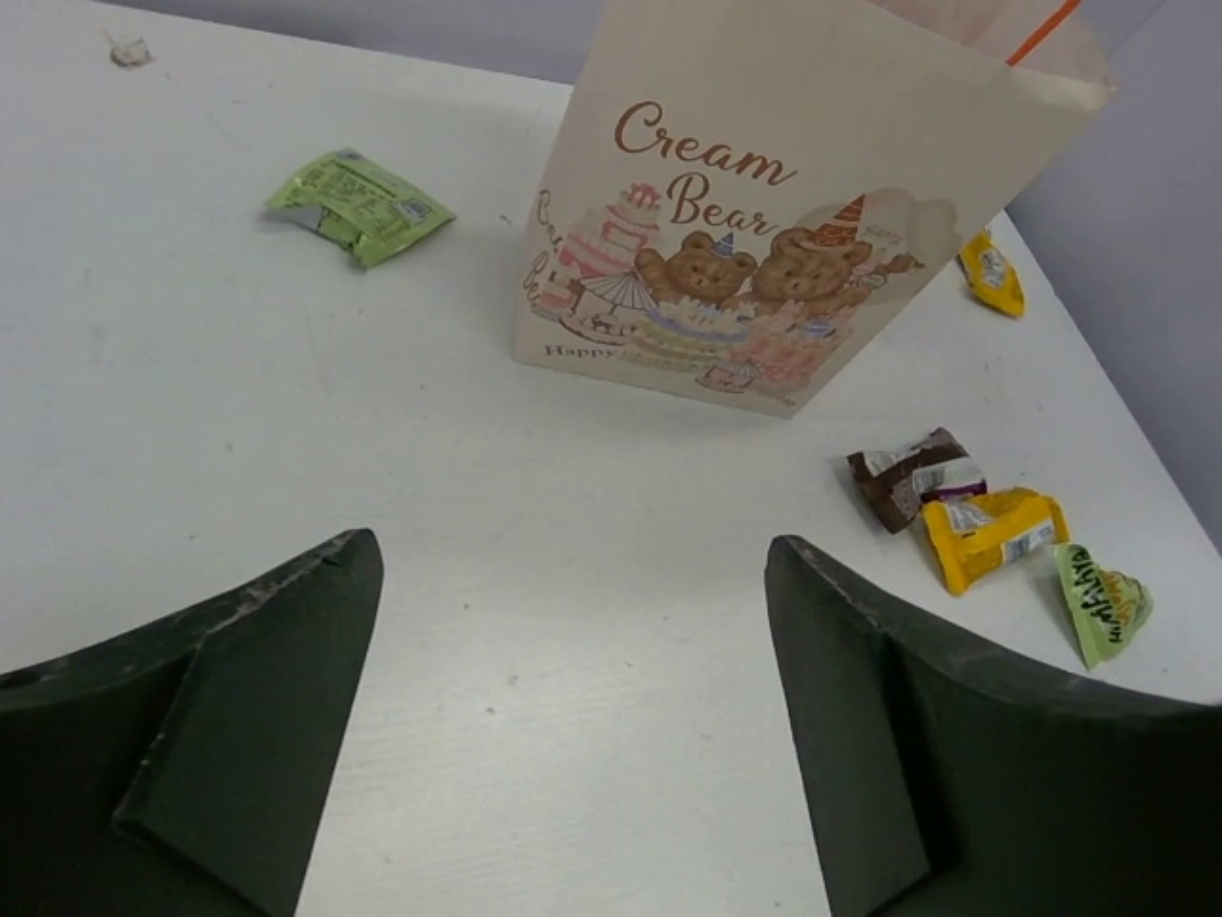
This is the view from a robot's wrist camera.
**nearer the camera? the green packet located at (346,199) or the yellow pouch located at (995,285)**
green packet

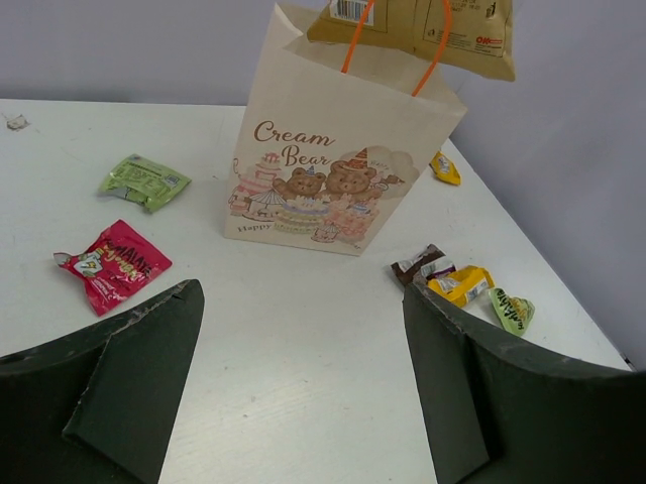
**nearer the camera? the green packet located at (139,180) or the tan snack bag located at (409,25)**
tan snack bag

